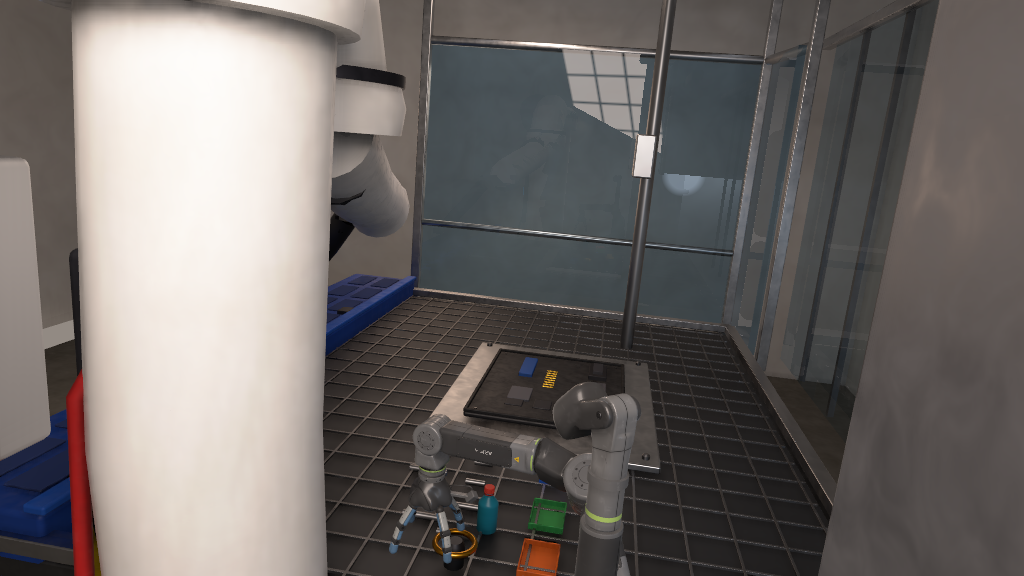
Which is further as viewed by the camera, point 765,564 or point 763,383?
point 763,383

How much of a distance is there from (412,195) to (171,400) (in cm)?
493.2

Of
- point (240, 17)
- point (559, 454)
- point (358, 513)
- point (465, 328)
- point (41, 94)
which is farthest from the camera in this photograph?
point (41, 94)

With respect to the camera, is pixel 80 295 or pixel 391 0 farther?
pixel 391 0

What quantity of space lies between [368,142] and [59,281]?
515.1 centimetres

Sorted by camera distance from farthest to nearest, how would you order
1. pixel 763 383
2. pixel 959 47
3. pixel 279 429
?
pixel 763 383
pixel 279 429
pixel 959 47

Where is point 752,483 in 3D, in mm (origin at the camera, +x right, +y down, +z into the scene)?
(807, 656, 2178)

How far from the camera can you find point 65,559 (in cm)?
151.7

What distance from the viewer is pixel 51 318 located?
17.923 ft

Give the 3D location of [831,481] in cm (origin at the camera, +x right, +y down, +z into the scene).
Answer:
(105.4, 63.8, 214.2)

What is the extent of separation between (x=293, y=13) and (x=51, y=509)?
1325mm

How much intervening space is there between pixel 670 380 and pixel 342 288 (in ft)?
6.543

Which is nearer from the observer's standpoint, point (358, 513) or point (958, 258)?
point (958, 258)

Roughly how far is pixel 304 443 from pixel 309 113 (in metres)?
0.632

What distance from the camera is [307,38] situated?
1.124 m

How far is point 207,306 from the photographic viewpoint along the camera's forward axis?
1089mm

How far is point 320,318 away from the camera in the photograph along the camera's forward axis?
1.289 metres

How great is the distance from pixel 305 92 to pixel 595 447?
0.794 meters

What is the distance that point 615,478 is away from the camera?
29.90 inches

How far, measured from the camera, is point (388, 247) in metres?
6.054

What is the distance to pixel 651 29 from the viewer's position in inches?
208.84

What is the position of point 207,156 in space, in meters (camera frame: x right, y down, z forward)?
(-0.490, -0.211, 1.044)

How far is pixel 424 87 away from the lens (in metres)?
4.197
